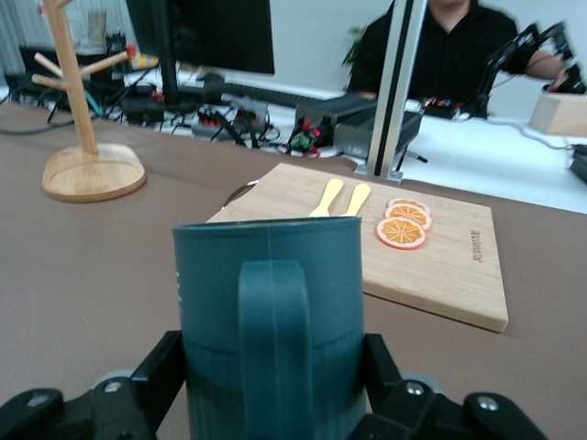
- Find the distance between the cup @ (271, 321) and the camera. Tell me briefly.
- Depth: 4.0 inches.
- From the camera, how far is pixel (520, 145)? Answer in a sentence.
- Pixel (520, 145) sits about 34.1 inches away.
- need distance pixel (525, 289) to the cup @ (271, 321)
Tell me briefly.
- About 14.8 inches, straight-line.
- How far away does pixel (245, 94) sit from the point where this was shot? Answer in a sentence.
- The depth is 43.9 inches.
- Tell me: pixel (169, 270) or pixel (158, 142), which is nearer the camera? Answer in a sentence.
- The nearer one is pixel (169, 270).
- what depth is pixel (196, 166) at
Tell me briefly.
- Maybe 24.1 inches.
